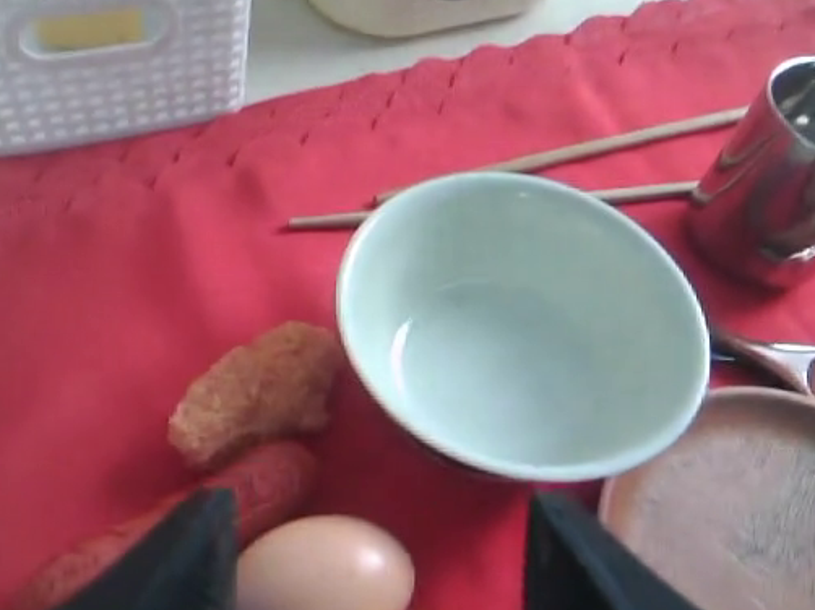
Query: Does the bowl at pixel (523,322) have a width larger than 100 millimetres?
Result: Yep
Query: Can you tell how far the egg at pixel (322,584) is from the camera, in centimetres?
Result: About 22.7 centimetres from the camera.
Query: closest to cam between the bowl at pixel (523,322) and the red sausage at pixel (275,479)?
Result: Looks like the red sausage.
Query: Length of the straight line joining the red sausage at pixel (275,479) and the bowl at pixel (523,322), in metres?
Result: roughly 0.125 metres
